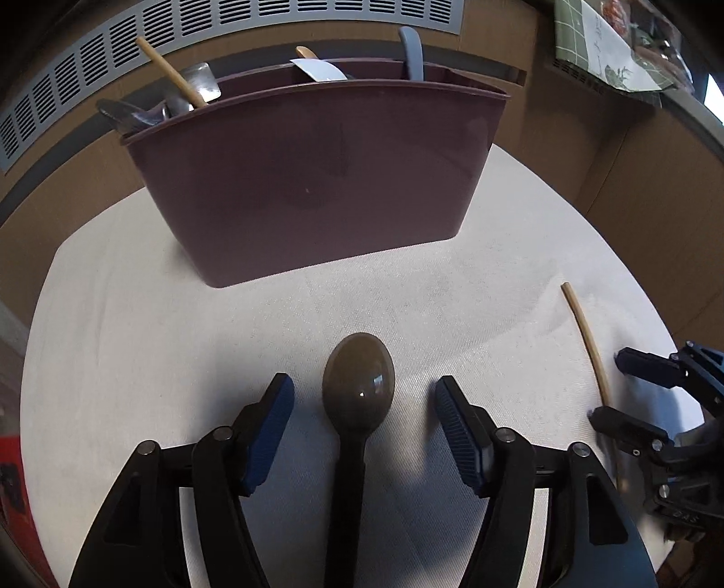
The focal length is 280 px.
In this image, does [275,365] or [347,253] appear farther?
[347,253]

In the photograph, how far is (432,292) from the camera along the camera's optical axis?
15.5 cm

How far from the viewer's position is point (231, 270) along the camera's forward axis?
0.486 ft

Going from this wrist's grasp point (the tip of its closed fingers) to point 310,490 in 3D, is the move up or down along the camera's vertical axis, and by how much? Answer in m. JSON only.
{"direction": "down", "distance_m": 0.043}

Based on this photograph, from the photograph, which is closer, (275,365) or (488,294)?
(275,365)

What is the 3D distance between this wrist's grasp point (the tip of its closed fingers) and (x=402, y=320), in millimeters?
37

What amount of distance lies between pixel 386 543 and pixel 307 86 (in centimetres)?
18.3

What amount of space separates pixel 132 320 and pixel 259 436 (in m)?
0.14

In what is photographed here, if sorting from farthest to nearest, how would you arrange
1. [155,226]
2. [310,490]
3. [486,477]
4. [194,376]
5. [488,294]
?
[155,226]
[488,294]
[194,376]
[310,490]
[486,477]

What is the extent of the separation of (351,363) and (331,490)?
2.24 inches

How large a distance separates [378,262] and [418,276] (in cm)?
2.6

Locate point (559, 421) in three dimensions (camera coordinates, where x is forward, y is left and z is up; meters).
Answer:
(0.112, -0.105, -0.062)

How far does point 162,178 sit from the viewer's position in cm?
8.8

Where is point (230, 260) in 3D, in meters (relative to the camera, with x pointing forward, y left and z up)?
(0.142, 0.074, 0.026)

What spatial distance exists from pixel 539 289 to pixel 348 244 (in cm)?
12.9

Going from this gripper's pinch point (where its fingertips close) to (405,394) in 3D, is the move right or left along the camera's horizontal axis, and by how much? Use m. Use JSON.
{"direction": "right", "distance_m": 0.020}

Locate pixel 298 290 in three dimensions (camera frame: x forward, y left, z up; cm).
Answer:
(15.3, 3.6, 0.9)

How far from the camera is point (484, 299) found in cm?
15.4

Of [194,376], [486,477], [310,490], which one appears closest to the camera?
[486,477]

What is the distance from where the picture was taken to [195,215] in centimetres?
11.1

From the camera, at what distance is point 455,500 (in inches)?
3.73

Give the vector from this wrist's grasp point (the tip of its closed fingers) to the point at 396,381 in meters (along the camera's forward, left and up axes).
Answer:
(-0.004, -0.016, 0.000)

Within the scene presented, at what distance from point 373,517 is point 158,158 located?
173mm

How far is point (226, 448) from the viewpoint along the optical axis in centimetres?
6.8

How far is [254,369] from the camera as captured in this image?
0.415 ft

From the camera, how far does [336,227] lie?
0.15m

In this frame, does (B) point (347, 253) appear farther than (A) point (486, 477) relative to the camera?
Yes
